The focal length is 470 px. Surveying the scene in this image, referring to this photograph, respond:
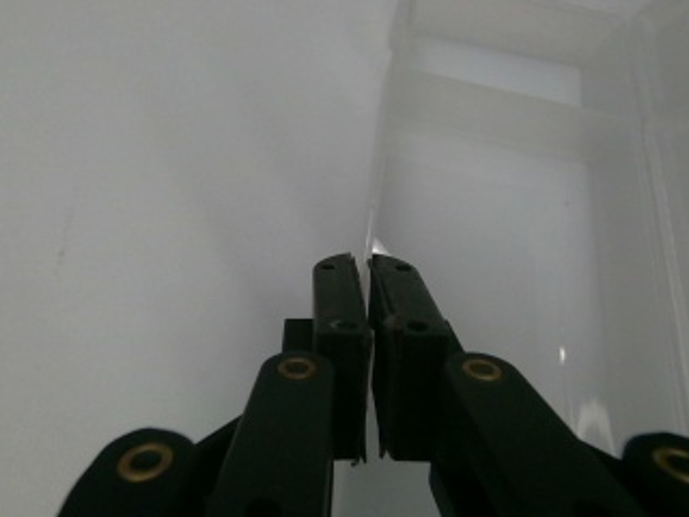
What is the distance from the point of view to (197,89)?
14.7 cm

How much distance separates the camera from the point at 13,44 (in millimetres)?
145

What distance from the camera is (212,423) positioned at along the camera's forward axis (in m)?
0.109

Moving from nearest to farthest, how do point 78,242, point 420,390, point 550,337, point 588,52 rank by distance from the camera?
point 420,390 → point 550,337 → point 78,242 → point 588,52

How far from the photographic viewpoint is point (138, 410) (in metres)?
0.109

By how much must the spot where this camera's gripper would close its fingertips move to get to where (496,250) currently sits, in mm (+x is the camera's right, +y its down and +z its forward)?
(32, -8, -7)

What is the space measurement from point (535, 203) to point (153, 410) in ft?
0.341

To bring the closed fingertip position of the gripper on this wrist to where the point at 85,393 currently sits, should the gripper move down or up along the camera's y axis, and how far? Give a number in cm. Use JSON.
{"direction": "down", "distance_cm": 2.6}

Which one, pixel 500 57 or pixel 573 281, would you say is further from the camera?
pixel 500 57

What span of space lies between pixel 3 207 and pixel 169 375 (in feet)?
0.224

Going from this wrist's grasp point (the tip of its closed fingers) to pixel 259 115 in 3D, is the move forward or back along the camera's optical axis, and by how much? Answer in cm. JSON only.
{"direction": "forward", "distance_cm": 3.3}

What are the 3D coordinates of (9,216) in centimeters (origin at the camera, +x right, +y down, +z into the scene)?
(-9.3, -1.2, 12.3)

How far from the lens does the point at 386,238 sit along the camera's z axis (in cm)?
11.4

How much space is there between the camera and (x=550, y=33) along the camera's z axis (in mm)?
153

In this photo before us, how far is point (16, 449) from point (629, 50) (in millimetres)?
196

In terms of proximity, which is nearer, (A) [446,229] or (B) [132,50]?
(A) [446,229]

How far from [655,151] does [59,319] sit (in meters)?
0.158

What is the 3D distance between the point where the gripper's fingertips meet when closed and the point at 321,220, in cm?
2.9

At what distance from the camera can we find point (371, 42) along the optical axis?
0.163 m

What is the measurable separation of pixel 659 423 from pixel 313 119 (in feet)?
0.384

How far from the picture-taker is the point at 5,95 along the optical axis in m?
0.137

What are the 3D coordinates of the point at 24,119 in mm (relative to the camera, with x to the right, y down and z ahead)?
(-97, -42, 135)

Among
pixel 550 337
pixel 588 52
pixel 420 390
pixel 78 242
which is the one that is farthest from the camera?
pixel 588 52

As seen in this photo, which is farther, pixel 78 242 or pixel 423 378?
pixel 78 242

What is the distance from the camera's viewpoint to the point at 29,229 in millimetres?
122

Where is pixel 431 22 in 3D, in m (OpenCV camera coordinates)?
(0.031, -0.085, 0.170)

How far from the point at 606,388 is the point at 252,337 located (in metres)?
0.080
